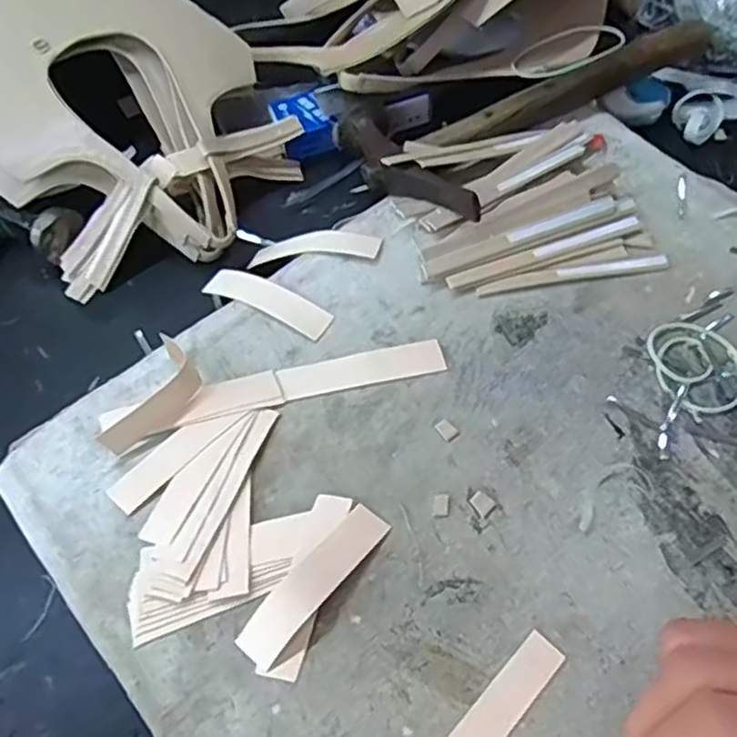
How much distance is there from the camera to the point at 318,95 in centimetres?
46.0

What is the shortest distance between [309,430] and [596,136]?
254 millimetres

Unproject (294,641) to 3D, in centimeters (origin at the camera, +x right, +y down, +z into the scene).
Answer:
(-3.1, 11.4, 28.7)

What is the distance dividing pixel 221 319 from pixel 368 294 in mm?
81

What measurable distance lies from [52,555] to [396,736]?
0.567 feet

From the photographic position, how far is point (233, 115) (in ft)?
1.645

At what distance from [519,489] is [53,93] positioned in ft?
1.179

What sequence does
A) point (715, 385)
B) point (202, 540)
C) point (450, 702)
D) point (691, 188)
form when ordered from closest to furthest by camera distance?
point (450, 702) < point (202, 540) < point (715, 385) < point (691, 188)

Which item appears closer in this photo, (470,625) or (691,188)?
(470,625)

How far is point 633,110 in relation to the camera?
452 millimetres

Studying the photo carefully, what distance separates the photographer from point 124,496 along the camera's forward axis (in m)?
0.325

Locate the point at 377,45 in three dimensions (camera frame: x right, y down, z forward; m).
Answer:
(0.006, -0.220, 0.469)

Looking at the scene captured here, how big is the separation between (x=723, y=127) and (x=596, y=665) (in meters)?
0.362

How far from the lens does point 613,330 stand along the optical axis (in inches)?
14.05

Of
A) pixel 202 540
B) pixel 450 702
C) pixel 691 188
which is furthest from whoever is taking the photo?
pixel 691 188

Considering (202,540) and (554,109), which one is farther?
(554,109)

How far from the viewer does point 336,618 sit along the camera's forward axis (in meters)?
0.293

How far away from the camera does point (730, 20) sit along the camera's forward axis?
428 millimetres

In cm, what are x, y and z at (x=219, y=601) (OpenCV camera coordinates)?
(-6.4, 10.0, 29.7)

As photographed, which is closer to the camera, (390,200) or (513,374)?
(513,374)

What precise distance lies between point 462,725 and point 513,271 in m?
0.223

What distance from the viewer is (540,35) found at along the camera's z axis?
511 mm

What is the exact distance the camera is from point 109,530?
0.318 meters
